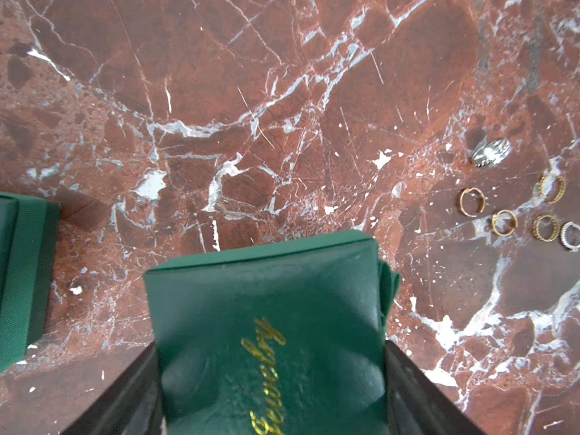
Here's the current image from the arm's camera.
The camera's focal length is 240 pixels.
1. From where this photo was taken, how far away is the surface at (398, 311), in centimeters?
18.2 cm
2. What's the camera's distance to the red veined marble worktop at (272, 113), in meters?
0.165 m
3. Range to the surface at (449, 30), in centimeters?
18.1 cm
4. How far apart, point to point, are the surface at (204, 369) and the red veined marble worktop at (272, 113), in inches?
5.6 in
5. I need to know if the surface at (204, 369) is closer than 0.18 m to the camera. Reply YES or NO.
YES
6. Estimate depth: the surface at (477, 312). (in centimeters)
19.2 cm
